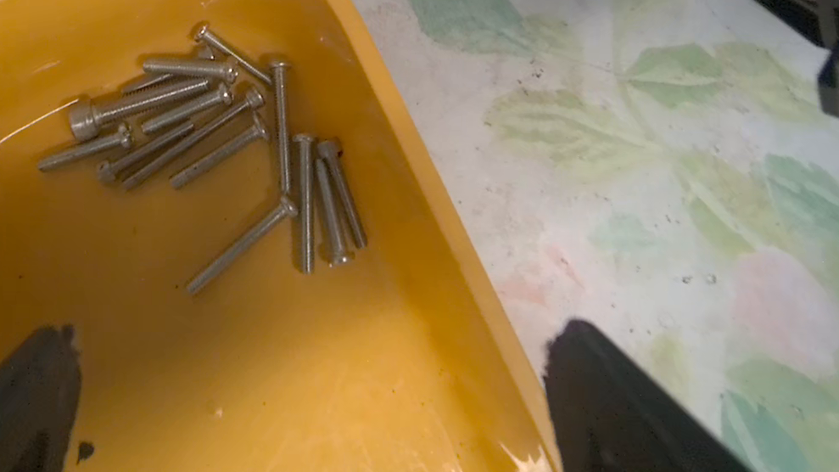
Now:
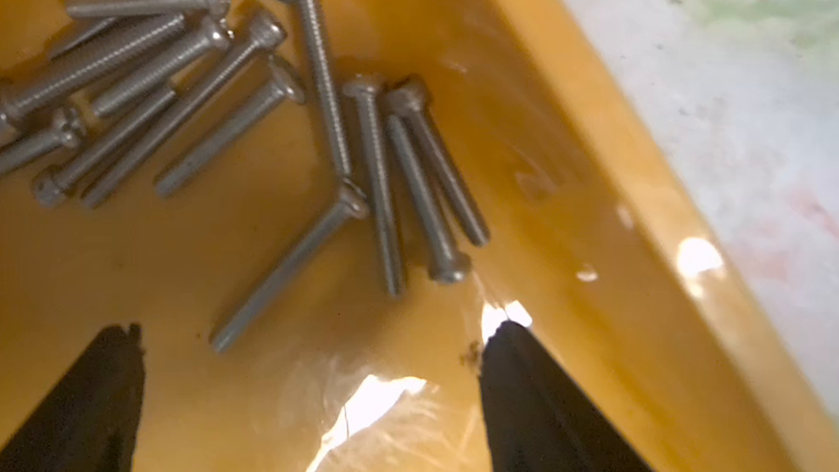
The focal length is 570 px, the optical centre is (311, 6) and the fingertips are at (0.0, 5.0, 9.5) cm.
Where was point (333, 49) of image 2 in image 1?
[290, 115]
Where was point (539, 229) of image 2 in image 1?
[395, 243]
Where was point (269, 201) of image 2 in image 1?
[237, 204]
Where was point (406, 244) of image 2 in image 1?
[316, 241]
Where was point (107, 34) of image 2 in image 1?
[162, 83]
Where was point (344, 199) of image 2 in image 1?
[283, 203]
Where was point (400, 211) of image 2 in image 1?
[315, 218]
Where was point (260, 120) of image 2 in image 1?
[241, 148]
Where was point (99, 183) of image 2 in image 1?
[136, 173]
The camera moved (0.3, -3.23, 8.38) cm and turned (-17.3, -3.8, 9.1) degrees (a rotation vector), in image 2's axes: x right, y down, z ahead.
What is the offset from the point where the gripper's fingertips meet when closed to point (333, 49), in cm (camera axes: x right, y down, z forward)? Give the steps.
Same point in image 1: (290, 115)
Lens distortion: small, but non-square pixels can throw off triangulation
Depth by eye ≈ 12.0 cm
Right of the camera = (x - centre x) × depth / focal length = (333 - 311) × 12.0 / 570 = 0.5 cm
Down from the camera = (y - centre y) × depth / focal length = (49 - 6) × 12.0 / 570 = 0.9 cm
From the fingertips = (right, down, depth) - fingertips = (0.5, 0.9, 12.0) - (0.0, 5.0, 9.5) = (0.5, -4.1, 2.5) cm
If I closed now, would that point be between the fingertips? no
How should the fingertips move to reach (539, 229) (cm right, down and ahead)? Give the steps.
Same point in image 1: (395, 243)
Lens distortion: small
With the camera's turn undone = (395, 243) rotated by (17.3, 3.8, -9.1) degrees = (448, 43)
Shift in y = 43 - 229 = -186 px
Pixels from centre = 43 - 6 = 37 px
Depth = (focal length × move down - pixels from centre × move ahead) / shift = (570 × (-3.23) - 37 × 8.38) / (-186) = (-1841.1 - 310.06) / (-186) = -2151.16 / (-186) = 11.6 cm
Right of the camera ≈ 4.7 cm
Down from the camera ≈ 4.2 cm
From the fingertips = (right, down, depth) - fingertips = (4.7, 4.2, 11.6) - (0.0, 5.0, 9.5) = (4.7, -0.8, 2.1) cm
If I closed now, would that point be between the fingertips? no
